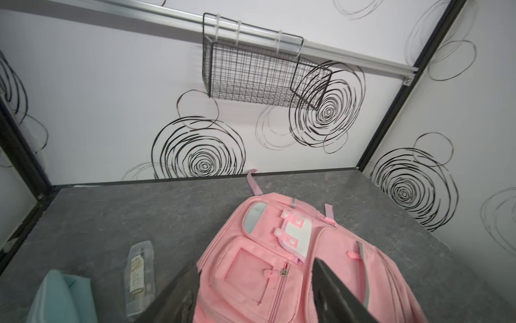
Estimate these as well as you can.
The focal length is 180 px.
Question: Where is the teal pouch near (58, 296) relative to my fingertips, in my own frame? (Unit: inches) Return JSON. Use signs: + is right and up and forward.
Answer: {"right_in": -11.6, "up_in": -7.8, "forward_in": 3.9}

